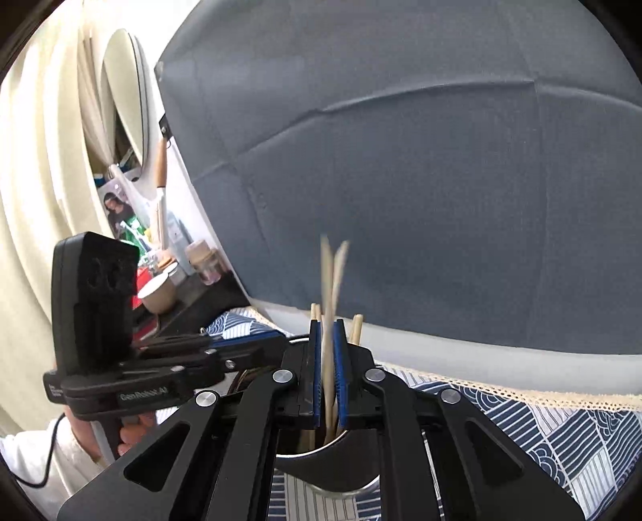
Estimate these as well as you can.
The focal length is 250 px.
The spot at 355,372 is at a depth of 0.083 m.
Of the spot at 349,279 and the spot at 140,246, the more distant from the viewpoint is the spot at 140,246.
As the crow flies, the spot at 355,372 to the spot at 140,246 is 1.056 m.
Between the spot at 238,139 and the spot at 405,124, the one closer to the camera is the spot at 405,124.
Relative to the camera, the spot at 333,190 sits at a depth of 0.279 m.
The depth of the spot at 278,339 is 0.147 m.
